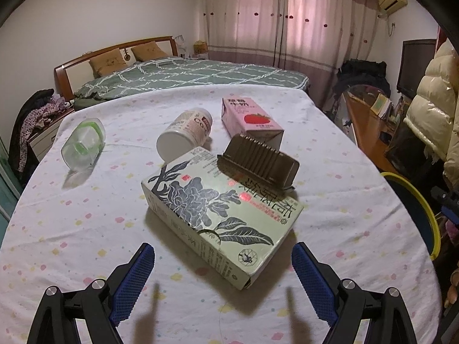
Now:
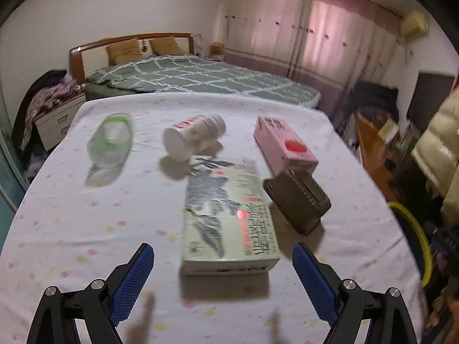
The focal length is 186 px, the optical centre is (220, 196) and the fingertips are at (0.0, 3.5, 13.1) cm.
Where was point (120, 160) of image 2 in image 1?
[91, 161]
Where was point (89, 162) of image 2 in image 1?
[67, 168]
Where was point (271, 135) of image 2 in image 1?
[231, 112]
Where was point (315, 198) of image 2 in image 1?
[272, 160]
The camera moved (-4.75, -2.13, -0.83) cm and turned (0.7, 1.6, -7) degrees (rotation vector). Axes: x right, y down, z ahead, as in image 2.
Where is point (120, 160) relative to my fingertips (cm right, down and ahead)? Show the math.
Match in image 1: (91, 161)
Lens distortion: too large to triangulate
Depth by eye: about 21.5 cm
Right of the camera: about -13.0 cm
Down from the camera: about -4.7 cm
Offset = (right, down, depth) - fingertips = (-13.0, -4.7, 21.5) - (0.0, 3.5, 13.1) = (-13.0, -8.2, 8.4) cm
Between the fingers? no
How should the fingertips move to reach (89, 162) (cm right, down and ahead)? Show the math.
Match in image 1: (67, 168)
Lens distortion: too large to triangulate
Depth by eye: about 21.6 cm
Right of the camera: about -18.9 cm
Down from the camera: about -4.9 cm
Offset = (right, down, depth) - fingertips = (-18.9, -4.9, 21.6) - (0.0, 3.5, 13.1) = (-18.9, -8.4, 8.5) cm
Between the fingers? no
